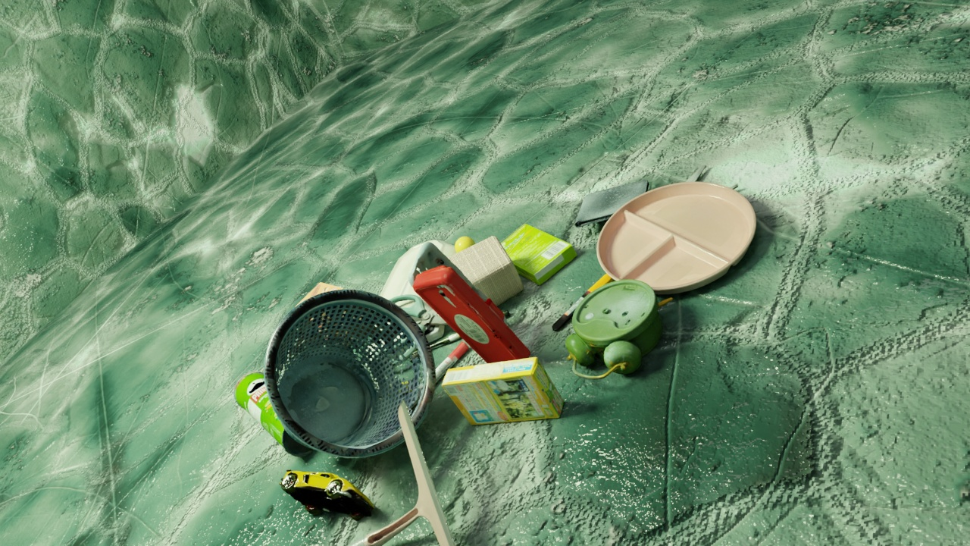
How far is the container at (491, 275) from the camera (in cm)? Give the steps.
Edge pixels: (470, 245), (505, 301)
Physical size across the line of sight: about 10.9 cm
Size in the image = sqrt((505 - 470)^2 + (301 - 245)^2) = 66 px
Focal length: about 700 px
Distance = focal length * physical size / size in the image = 700 * 10.9 / 66 = 115.6 cm
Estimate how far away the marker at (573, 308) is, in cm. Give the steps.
Edge pixels: (552, 330), (609, 276)
Physical size across the line of sight: about 11.8 cm
Size in the image = sqrt((609 - 552)^2 + (330 - 276)^2) = 79 px
Distance = focal length * physical size / size in the image = 700 * 11.8 / 79 = 104.6 cm
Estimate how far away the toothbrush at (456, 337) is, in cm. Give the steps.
Edge pixels: (406, 356), (509, 313)
Physical size across the line of sight: about 18.2 cm
Size in the image = sqrt((509 - 406)^2 + (356 - 313)^2) = 112 px
Distance = focal length * physical size / size in the image = 700 * 18.2 / 112 = 113.8 cm
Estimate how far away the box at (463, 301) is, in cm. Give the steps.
Edge pixels: (418, 258), (517, 359)
Physical size across the line of sight: about 20.2 cm
Size in the image = sqrt((517 - 418)^2 + (359 - 258)^2) = 141 px
Distance = focal length * physical size / size in the image = 700 * 20.2 / 141 = 100.3 cm
